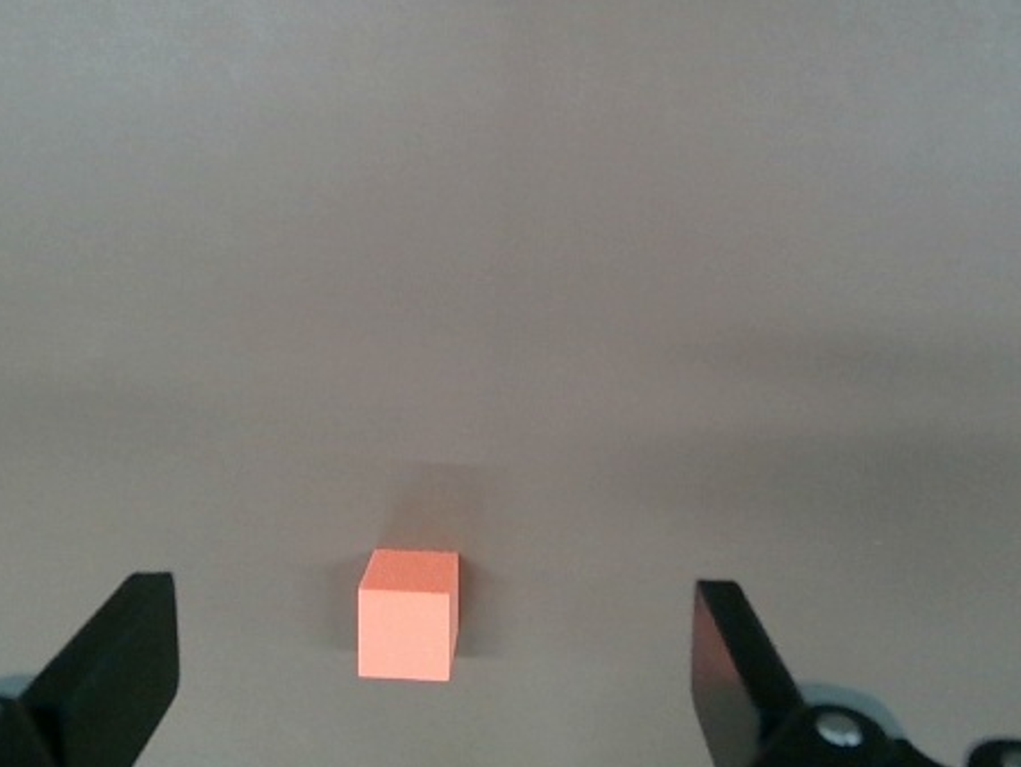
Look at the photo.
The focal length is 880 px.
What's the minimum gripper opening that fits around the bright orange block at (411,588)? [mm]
approx. 64 millimeters
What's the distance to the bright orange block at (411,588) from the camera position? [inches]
approx. 22.6 inches
